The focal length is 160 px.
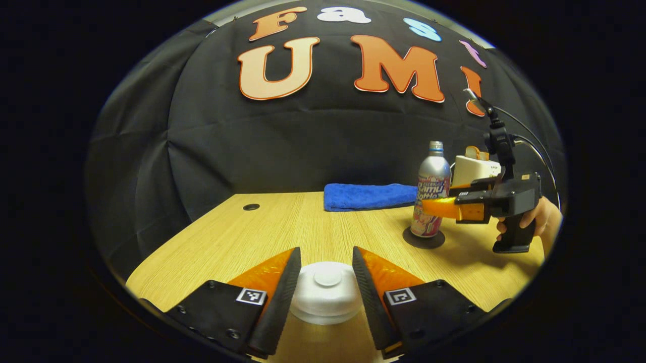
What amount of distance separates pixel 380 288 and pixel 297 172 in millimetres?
534

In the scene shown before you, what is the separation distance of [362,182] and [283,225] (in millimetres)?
344

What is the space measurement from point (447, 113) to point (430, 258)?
615 mm

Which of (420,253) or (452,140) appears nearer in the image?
(420,253)

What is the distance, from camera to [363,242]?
285 millimetres

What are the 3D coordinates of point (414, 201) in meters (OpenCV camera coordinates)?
(0.267, 0.057, 0.421)

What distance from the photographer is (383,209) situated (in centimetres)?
41.7

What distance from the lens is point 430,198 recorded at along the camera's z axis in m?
0.234

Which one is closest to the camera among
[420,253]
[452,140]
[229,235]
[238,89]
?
[420,253]

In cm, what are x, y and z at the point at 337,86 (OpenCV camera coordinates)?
(4.7, -37.0, 44.0)

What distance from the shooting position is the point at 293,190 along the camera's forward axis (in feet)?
2.003

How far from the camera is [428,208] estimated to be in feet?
0.750

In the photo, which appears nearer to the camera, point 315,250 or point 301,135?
point 315,250

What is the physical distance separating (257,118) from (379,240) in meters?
0.557

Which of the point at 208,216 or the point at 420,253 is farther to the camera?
the point at 208,216

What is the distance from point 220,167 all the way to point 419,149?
0.768 metres

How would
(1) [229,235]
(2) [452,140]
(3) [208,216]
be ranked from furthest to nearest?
(2) [452,140] → (3) [208,216] → (1) [229,235]

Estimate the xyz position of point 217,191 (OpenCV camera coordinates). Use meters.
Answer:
(-0.439, 0.030, 0.567)

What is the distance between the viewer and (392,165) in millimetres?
548

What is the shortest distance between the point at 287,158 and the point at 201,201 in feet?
1.424

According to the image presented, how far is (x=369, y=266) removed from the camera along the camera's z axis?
10.4cm

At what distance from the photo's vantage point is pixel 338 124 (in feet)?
1.638

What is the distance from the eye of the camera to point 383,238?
287mm
